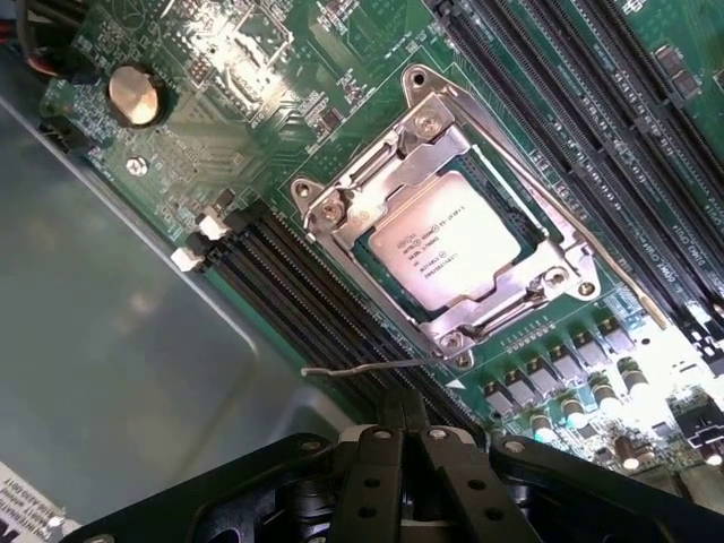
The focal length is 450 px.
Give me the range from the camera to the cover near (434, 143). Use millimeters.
143 millimeters

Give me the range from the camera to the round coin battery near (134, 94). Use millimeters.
159 millimeters

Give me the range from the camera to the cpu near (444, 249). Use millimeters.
157 millimeters

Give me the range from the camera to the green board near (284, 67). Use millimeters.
149 millimeters

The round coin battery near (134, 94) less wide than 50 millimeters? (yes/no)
Yes

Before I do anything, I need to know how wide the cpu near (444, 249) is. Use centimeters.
4.2 centimeters

